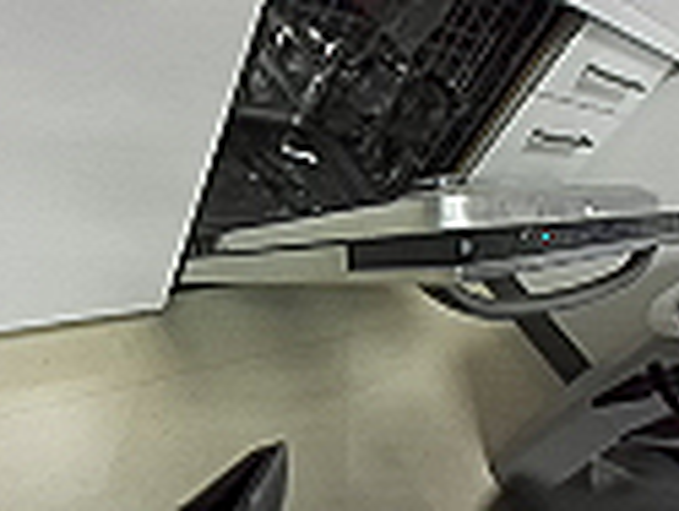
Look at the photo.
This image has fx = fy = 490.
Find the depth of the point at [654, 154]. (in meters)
1.22 m
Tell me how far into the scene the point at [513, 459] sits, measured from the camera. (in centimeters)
112 cm
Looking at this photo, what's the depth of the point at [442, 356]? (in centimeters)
134 cm
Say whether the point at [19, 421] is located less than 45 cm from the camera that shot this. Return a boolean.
false
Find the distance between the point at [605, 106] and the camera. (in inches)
45 in
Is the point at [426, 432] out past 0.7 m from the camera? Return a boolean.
true
